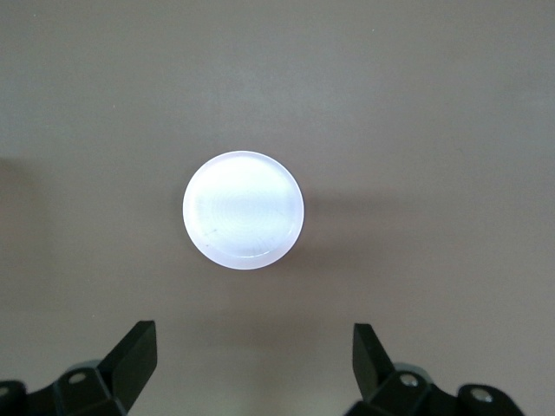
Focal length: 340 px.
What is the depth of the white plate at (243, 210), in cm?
52.1
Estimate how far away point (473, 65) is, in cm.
48.2
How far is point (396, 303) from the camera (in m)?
0.551
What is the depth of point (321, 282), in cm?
54.7
